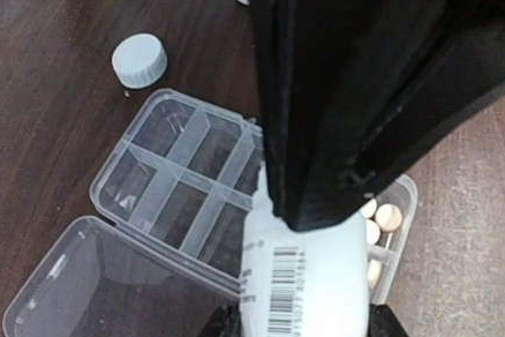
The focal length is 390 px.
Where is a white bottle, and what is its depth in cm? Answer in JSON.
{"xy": [304, 301], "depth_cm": 7.6}
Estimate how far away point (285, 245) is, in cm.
8.4
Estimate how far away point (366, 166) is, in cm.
7.1
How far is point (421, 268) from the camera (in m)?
0.15
